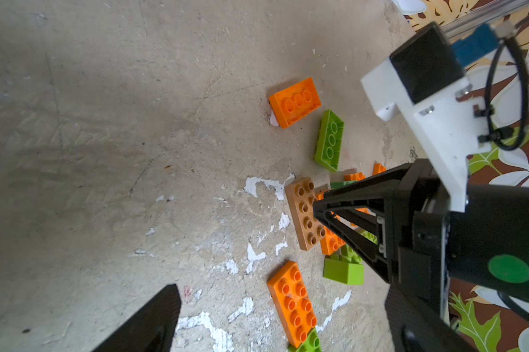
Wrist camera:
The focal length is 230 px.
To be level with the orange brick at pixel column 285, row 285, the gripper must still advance 7.4 cm.
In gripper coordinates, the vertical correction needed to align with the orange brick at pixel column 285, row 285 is 9.0 cm down.
